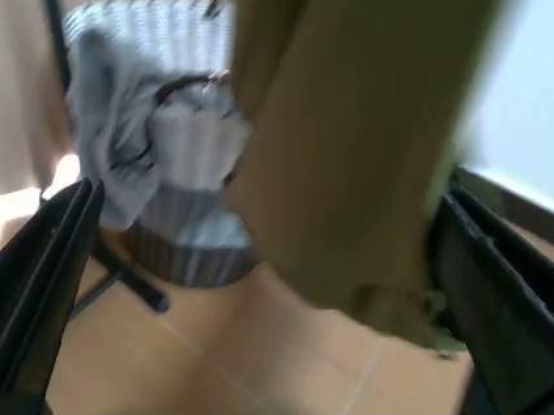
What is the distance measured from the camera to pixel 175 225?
2.398 ft

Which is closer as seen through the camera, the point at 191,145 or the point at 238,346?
the point at 191,145

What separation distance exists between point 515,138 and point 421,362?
58.6 centimetres

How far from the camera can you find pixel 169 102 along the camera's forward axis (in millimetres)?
553

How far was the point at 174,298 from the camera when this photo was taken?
880mm

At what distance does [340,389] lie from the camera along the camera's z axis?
849 mm

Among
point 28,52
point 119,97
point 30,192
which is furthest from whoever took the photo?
point 30,192

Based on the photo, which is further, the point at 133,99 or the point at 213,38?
the point at 213,38

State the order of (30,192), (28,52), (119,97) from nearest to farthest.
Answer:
(119,97)
(28,52)
(30,192)

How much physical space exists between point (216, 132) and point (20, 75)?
457 mm

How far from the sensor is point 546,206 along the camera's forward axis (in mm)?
1157

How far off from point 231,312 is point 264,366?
0.414 feet

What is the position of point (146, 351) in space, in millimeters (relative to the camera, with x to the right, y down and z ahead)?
(-251, 279, 804)

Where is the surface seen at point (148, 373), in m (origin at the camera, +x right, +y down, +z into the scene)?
(-0.241, 0.312, 0.779)

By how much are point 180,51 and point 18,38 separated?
11.54 inches

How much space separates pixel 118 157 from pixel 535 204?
1.058 meters

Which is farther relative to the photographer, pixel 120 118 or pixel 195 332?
pixel 195 332

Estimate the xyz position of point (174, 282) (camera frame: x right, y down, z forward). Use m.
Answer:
(-0.214, 0.157, 0.879)

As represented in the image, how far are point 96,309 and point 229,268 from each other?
0.284 meters

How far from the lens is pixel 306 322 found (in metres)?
0.923

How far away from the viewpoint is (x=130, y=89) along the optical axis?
0.516 meters

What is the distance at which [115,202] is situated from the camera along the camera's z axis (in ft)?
1.866

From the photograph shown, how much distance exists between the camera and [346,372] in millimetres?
875
